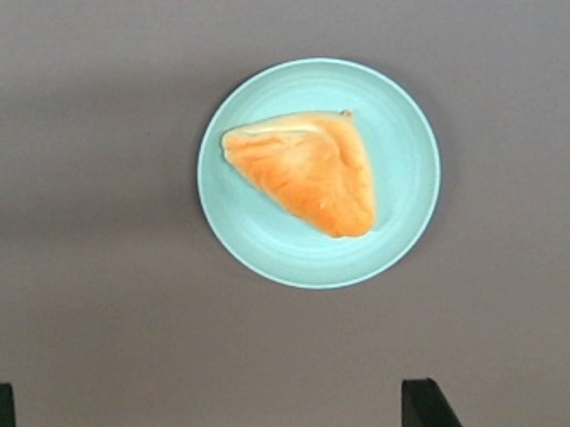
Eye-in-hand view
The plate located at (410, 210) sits 55.9cm from the camera.
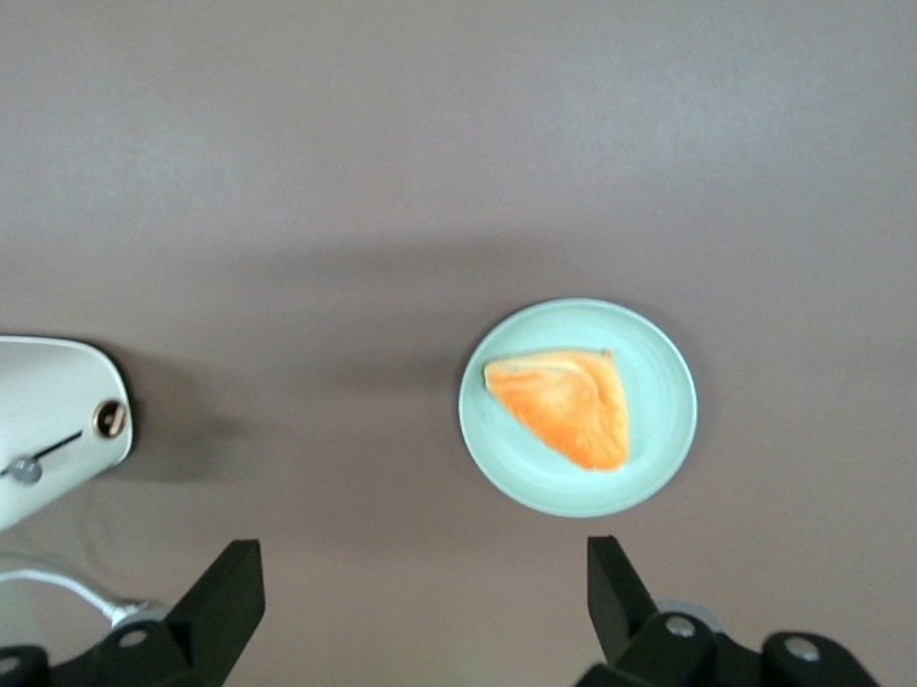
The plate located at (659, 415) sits 47.6cm from the camera.
